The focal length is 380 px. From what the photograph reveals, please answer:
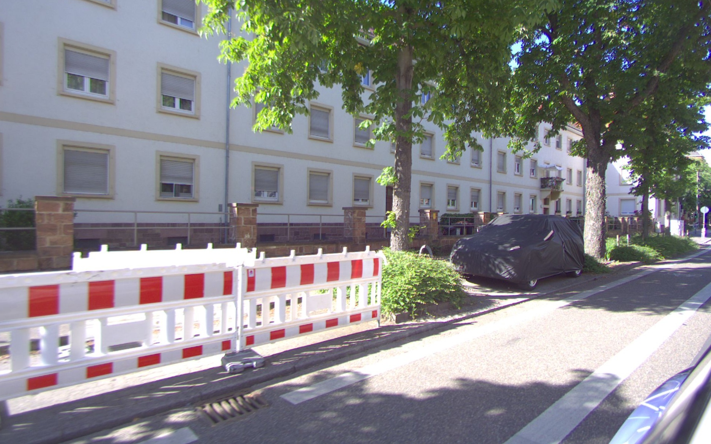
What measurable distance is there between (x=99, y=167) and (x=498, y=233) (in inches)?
486

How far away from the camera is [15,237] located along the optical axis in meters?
8.36

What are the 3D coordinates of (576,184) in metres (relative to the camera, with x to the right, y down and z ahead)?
(22.47, -3.65, 38.47)

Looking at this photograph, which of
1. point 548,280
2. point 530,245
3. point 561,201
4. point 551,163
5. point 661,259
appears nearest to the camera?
point 530,245

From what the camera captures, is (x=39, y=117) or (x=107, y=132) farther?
(x=107, y=132)

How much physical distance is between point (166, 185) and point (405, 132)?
10.4m

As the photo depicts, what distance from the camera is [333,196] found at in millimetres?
18221

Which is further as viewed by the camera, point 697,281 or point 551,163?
point 551,163

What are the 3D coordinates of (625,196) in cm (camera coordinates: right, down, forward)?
(2695, -248, 3796)

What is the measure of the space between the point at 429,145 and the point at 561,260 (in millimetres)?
15213

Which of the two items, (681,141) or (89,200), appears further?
(681,141)

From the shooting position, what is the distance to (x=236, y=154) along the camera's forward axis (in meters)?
15.0

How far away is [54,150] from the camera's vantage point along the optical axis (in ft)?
37.0

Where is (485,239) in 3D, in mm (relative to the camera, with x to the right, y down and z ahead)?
(3007, 381, 8750)

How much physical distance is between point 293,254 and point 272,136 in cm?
783

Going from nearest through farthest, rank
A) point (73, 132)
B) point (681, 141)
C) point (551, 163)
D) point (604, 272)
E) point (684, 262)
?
point (604, 272) → point (73, 132) → point (684, 262) → point (681, 141) → point (551, 163)

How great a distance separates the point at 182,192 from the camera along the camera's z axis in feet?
45.5

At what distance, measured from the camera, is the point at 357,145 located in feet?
62.8

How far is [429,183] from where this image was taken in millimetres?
23263

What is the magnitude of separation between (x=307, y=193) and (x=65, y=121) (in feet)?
29.6

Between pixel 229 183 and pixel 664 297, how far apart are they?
1360 cm

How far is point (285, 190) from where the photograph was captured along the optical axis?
16.5 metres

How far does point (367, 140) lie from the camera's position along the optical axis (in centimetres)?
704
